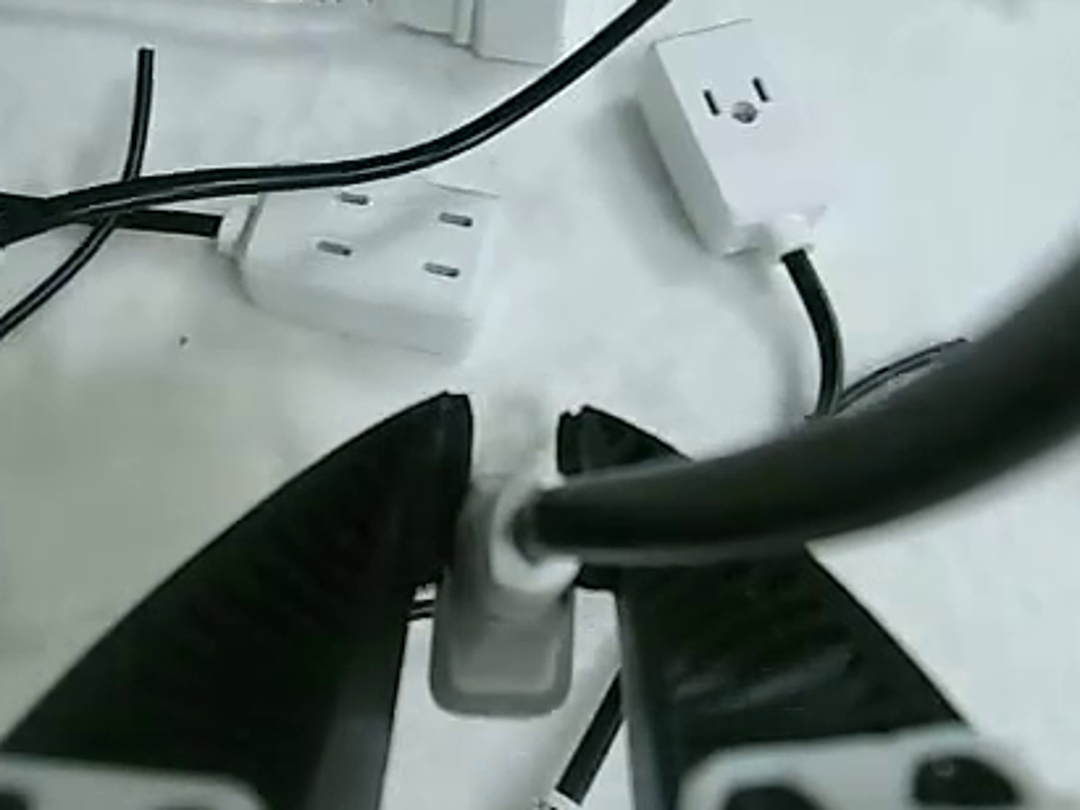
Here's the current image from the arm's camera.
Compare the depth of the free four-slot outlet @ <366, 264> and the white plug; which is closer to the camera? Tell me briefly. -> Looks like the white plug.
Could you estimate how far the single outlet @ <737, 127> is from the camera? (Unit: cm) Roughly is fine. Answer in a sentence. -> Its depth is about 26 centimeters.
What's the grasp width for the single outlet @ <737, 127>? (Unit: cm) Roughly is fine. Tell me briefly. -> Approximately 3 centimeters.
